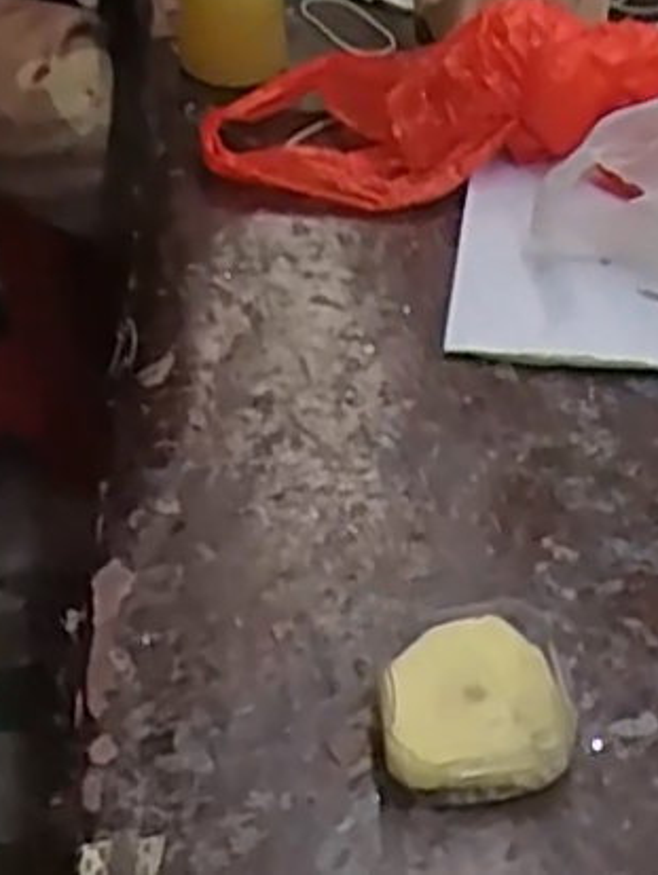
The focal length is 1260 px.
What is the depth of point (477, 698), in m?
0.421
